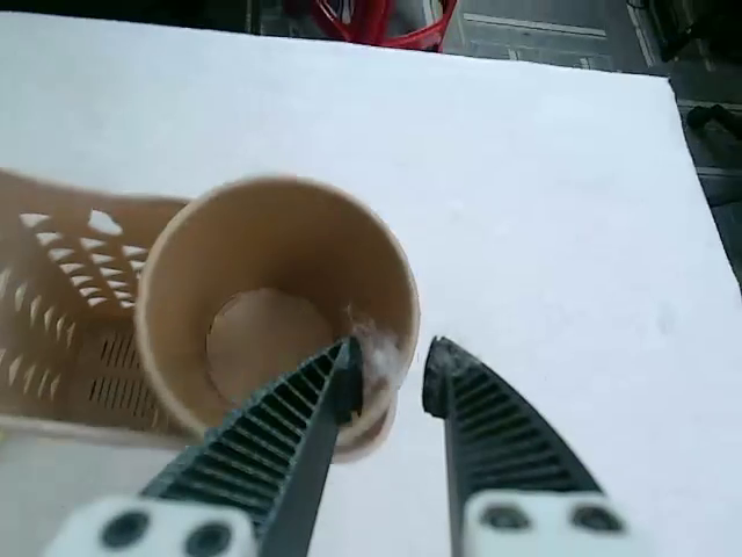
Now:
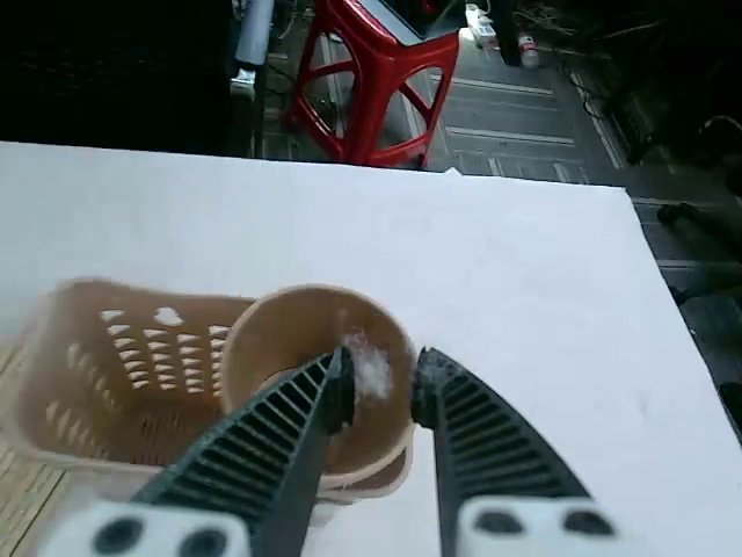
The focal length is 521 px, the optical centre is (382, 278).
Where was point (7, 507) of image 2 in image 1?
out of view
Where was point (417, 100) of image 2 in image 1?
out of view
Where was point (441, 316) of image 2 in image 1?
[453, 225]
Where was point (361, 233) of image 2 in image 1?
[363, 126]
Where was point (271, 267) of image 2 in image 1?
[257, 164]
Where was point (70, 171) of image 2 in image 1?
[16, 44]
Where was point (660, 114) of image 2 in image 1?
[701, 4]
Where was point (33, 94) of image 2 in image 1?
out of view
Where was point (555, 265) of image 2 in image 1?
[588, 168]
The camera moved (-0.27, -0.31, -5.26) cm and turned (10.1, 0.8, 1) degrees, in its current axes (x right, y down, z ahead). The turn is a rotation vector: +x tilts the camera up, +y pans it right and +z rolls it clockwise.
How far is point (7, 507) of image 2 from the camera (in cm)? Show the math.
Match in image 1: out of view, so can't triangulate
Depth by eye ≈ 29.4 cm
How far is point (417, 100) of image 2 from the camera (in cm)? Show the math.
Match in image 1: out of view, so can't triangulate
Depth by eye ≈ 142.4 cm
